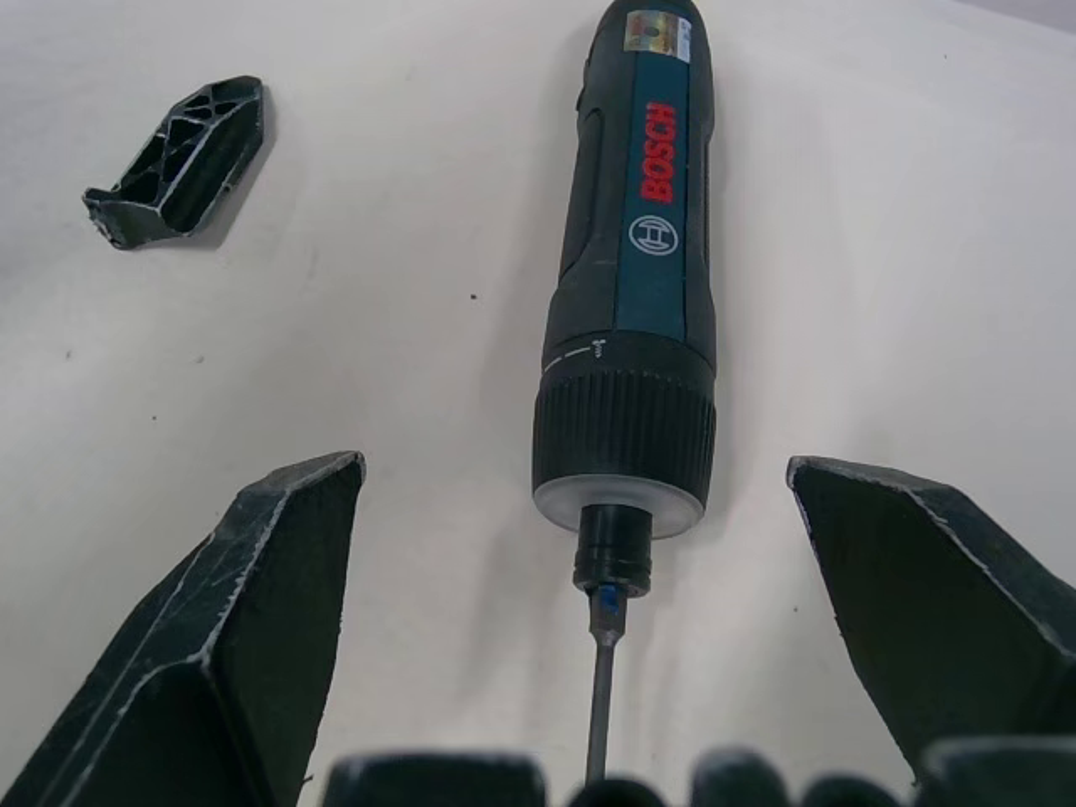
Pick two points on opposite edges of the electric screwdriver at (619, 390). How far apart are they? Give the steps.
Real size ≈ 3.6 cm
Endpoints: (540, 390), (712, 390)
Apparent size = 712 − 540 = 172 px
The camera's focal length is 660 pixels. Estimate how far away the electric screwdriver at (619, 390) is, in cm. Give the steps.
Depth = focal length × real size / apparent size = 660 × 3.6 / 172 = 13.8 cm
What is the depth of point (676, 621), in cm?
14.1
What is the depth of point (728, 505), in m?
0.15
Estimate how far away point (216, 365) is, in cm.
16.9
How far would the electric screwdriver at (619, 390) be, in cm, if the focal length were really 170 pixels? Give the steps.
Depth = focal length × real size / apparent size = 170 × 3.6 / 172 = 3.6 cm
